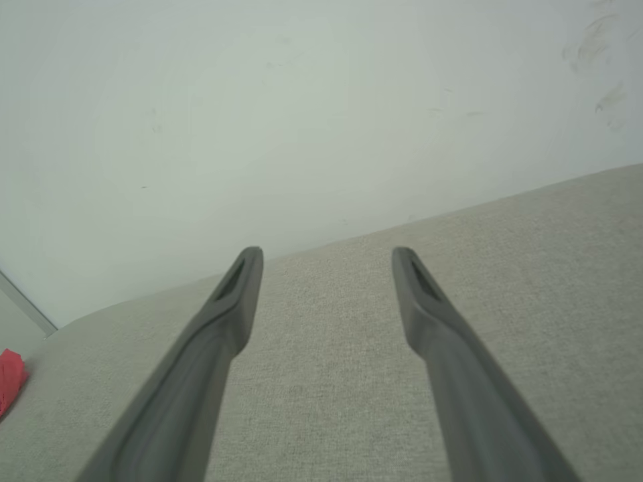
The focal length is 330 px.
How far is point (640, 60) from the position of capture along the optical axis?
46.3 cm

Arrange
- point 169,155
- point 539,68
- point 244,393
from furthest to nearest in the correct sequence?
point 169,155 → point 539,68 → point 244,393

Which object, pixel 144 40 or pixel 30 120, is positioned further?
pixel 30 120

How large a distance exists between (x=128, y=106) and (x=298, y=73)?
34.1cm

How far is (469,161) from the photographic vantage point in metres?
0.580

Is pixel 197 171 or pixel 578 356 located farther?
pixel 197 171

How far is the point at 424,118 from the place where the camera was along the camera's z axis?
1.824ft

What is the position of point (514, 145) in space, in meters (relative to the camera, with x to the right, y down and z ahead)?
(0.332, -0.166, 0.556)

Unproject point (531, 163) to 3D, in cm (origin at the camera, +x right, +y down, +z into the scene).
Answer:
(36.9, -13.8, 56.5)

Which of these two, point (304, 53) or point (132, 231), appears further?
point (132, 231)

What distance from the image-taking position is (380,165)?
1.996 ft

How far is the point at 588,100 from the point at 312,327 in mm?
564

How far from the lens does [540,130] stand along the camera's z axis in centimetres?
53.7

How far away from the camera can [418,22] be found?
487 mm

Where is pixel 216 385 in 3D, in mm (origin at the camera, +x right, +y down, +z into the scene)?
(-24, 33, 73)

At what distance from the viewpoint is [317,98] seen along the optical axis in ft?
1.852

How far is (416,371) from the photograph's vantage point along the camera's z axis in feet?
0.809

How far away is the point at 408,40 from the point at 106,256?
2.737ft

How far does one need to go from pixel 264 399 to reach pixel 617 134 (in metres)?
0.671

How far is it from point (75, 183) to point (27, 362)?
38.2 cm

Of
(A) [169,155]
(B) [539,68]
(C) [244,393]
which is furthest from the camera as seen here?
(A) [169,155]

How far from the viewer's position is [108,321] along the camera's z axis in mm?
569

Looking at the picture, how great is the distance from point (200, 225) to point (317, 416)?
1.912 ft
